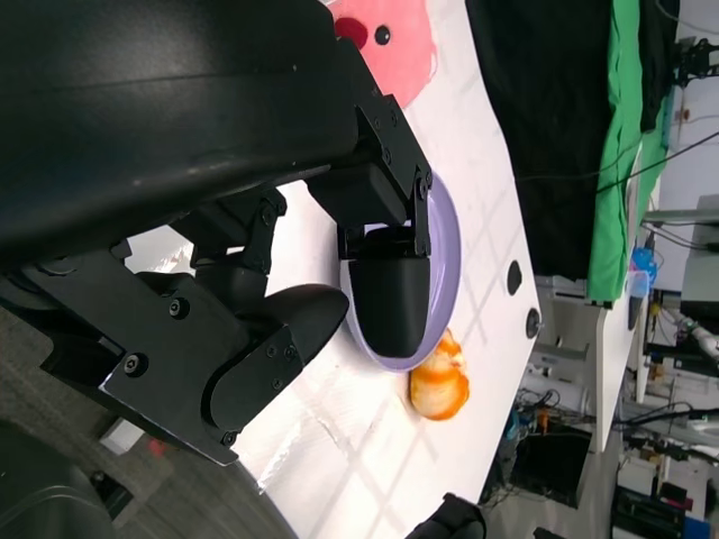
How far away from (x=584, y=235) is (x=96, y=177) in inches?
41.30

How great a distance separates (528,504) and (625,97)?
116.30 inches

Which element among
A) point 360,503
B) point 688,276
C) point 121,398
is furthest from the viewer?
point 688,276

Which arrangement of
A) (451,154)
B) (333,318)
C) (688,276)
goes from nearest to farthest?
1. (333,318)
2. (451,154)
3. (688,276)

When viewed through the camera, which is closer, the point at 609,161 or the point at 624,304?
the point at 609,161

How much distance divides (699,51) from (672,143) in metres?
0.529

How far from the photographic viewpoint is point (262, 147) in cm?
7.3

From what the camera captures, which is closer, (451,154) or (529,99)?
(451,154)

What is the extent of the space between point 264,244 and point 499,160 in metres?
0.568

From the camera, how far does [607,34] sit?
728 millimetres

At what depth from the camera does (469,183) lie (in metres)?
0.561

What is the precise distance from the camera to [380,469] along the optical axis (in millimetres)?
455

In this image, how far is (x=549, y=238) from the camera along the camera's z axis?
101.6 cm

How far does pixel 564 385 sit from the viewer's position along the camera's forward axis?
273.9 centimetres

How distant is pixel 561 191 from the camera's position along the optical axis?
932mm

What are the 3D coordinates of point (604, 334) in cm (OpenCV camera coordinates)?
(61.8, 16.7, 114.2)

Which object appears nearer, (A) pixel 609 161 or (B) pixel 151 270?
(B) pixel 151 270

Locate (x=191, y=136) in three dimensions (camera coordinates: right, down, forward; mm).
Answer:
(-25, -19, 63)

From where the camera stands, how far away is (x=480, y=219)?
0.600m

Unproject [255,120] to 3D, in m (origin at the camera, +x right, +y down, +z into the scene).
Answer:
(-0.018, -0.024, 0.071)

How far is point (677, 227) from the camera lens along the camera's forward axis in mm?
1501

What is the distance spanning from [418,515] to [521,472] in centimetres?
266.6
